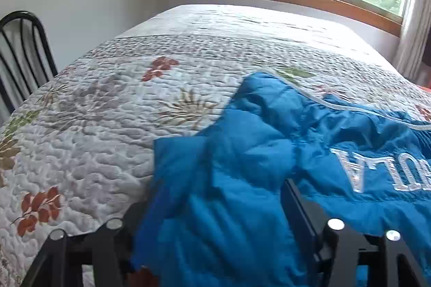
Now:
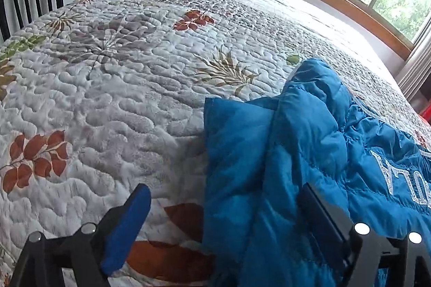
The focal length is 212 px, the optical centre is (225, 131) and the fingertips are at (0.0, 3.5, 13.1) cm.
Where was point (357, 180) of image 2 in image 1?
[303, 186]
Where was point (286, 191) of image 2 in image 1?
[196, 210]
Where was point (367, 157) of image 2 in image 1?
[323, 158]
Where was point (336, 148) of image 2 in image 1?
[264, 160]
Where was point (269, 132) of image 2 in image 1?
[198, 157]
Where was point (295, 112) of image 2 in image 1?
[217, 132]
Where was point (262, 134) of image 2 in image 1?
[192, 161]
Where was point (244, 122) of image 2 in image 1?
[177, 154]
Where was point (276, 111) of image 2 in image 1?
[208, 136]
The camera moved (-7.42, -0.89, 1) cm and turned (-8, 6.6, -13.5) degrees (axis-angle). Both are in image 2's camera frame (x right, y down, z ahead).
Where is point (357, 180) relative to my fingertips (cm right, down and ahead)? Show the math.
In image 1: (303, 186)
Lens distortion: too large to triangulate
Depth by eye ~ 13.9 cm
Right of the camera ~ 10.3 cm
Down from the camera ~ 3.8 cm
Offset = (right, down, depth) - fingertips = (10.3, 3.8, 13.9) - (0.0, 3.5, 13.1) = (10.3, 0.3, 0.8) cm
Would the fingertips close on that exact spot? no
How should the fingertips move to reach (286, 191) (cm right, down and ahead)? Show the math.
In image 1: (196, 210)
Lens distortion: small
With the camera's turn undone = (196, 210) rotated by (8, -6.6, 13.5) degrees = (158, 168)
Parallax in x = 158 - 286 = -128 px
Pixels from centre = 158 - 225 = -67 px
Depth = (focal length * move right - pixels from centre * move ahead) / parallax = (212 * (-7.42) - (-67) * 1) / (-128) = (-1573.04 - (-67)) / (-128) = -1506.04 / (-128) = 11.8 cm
Right of the camera ~ 3.6 cm
Down from the camera ~ 3.5 cm
Offset = (right, down, depth) - fingertips = (3.6, 3.5, 11.8) - (0.0, 3.5, 13.1) = (3.6, 0.0, -1.3) cm
Would the fingertips close on that exact spot? maybe
